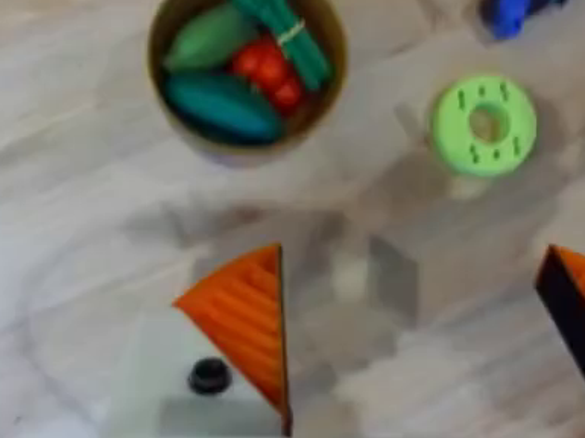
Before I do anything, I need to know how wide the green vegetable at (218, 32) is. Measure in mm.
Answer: 36
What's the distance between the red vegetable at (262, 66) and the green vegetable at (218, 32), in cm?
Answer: 4.0
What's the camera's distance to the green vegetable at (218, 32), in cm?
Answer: 39.3
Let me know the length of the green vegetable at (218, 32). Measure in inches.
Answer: 2.6
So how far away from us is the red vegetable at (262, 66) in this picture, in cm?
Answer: 41.3
